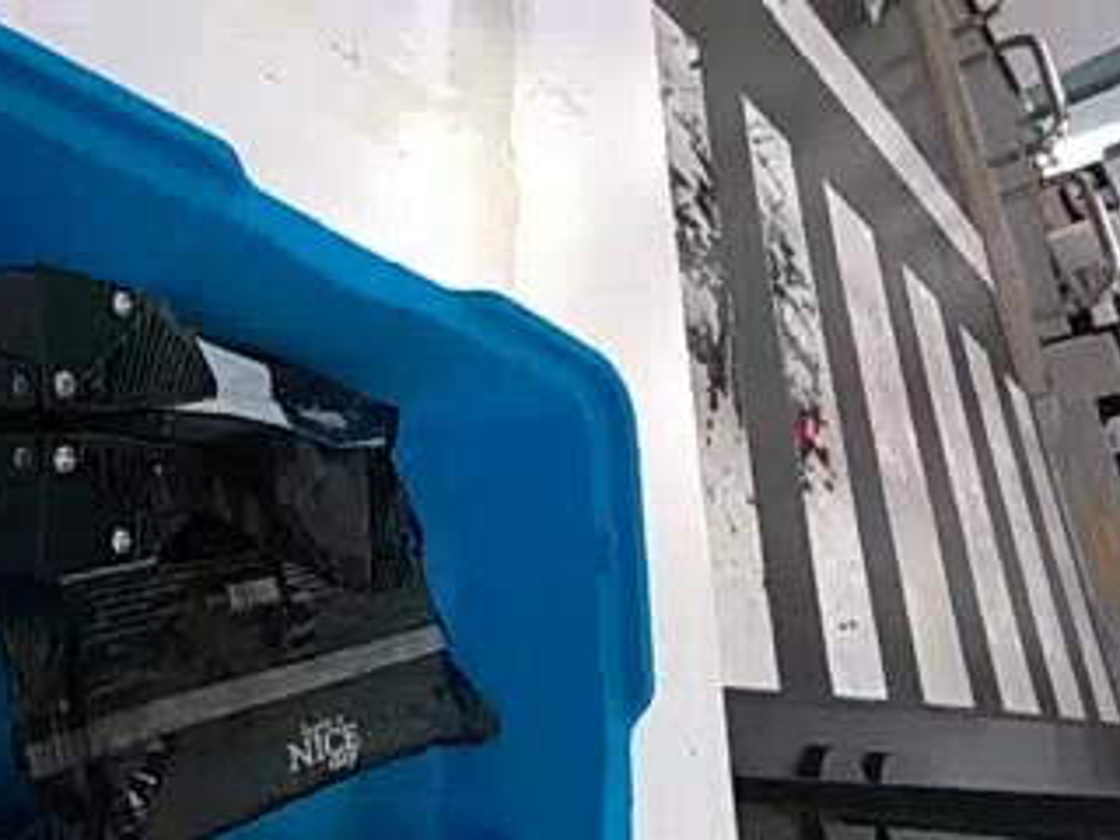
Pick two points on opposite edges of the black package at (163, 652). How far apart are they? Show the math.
Real size ≈ 11.5 cm
Edges: (16, 702), (420, 565)
Apparent size = √((420 - 16)² + (702 - 565)²) = 427 px
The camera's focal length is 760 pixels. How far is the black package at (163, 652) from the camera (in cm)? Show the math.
Distance = focal length × real size / apparent size = 760 × 11.5 / 427 = 20.5 cm
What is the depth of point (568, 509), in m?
0.265
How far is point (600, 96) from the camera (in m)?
0.495
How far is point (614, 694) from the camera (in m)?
0.239
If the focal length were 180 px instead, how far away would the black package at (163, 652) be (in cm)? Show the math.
Distance = focal length × real size / apparent size = 180 × 11.5 / 427 = 4.8 cm
